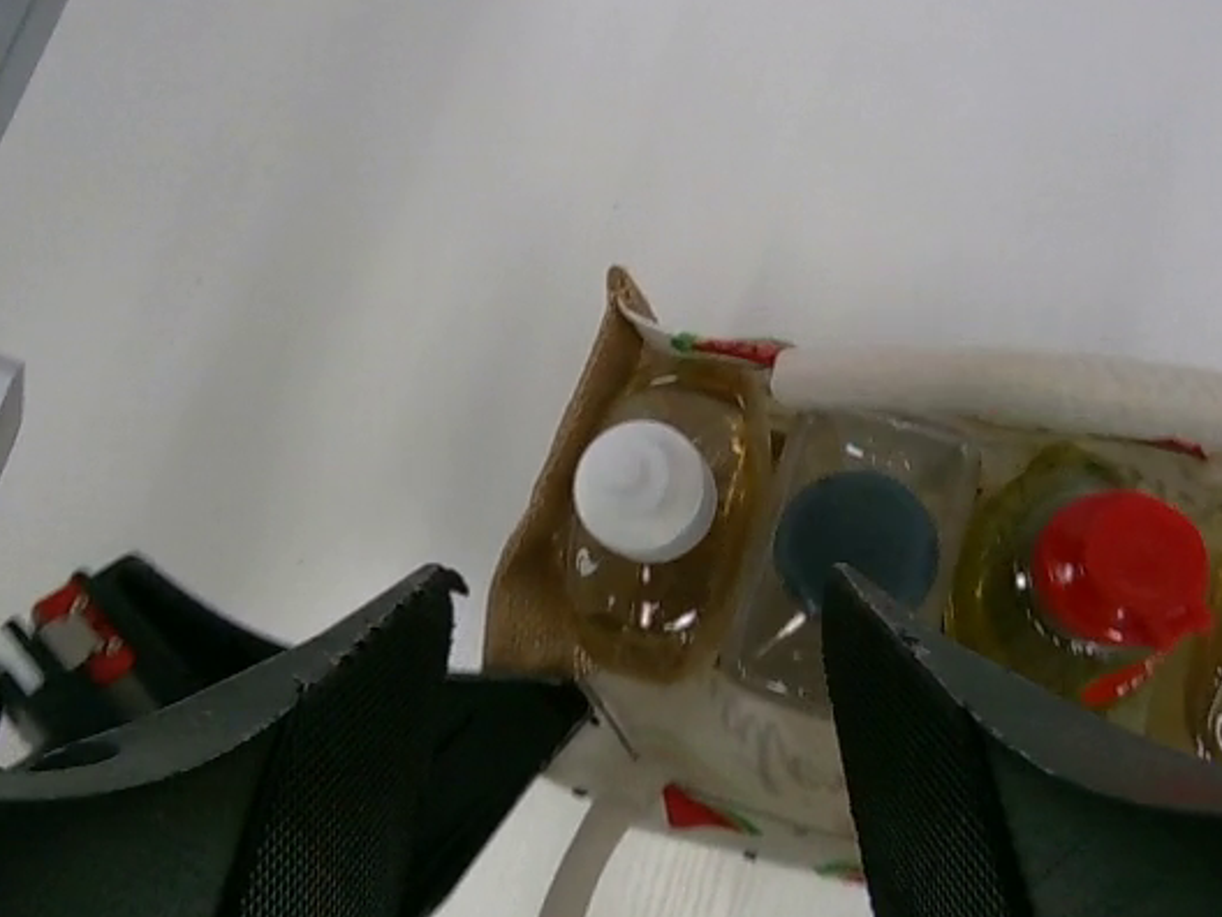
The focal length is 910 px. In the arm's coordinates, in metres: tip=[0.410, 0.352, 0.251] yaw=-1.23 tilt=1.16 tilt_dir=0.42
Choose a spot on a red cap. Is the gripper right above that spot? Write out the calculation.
Red cap: pixel (1121, 568)
Going straight down, the gripper lands at: (693, 628)
Gap right in the image ≈ 0.083 m
Gap up in the image ≈ 0.004 m
Image right, in the arm's axes = (cos(yaw), sin(yaw)) = (cos(-1.23), sin(-1.23)) = (0.334, -0.942)
Image up, in the arm's axes = (-sin(yaw), cos(yaw)) = (0.942, 0.334)
Move = gap right × image right + gap up × image up = 0.083 × (0.334, -0.942) + 0.004 × (0.942, 0.334) = (0.031, -0.077) m
Goal = tip + move = (0.410, 0.352) + (0.031, -0.077) = (0.441, 0.275) m
Distance to move = √(0.031² + (-0.077)²) = 0.083 m
Lined up (within 0.02 m)? 0.083 ≥ 0.02, so no
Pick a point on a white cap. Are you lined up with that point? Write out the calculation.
White cap: pixel (642, 485)
Going straight down, the gripper lands at: (693, 628)
Gap right in the image ≈ -0.007 m
Gap up in the image ≈ 0.028 m
Image right, in the arm's axes = (cos(yaw), sin(yaw)) = (cos(-1.23), sin(-1.23)) = (0.334, -0.942)
Image up, in the arm's axes = (-sin(yaw), cos(yaw)) = (0.942, 0.334)
Move = gap right × image right + gap up × image up = -0.007 × (0.334, -0.942) + 0.028 × (0.942, 0.334) = (0.024, 0.016) m
Goal = tip + move = (0.410, 0.352) + (0.024, 0.016) = (0.434, 0.368) m
Distance to move = √(0.024² + 0.016²) = 0.029 m
Lined up (within 0.02 m)? 0.029 ≥ 0.02, so no
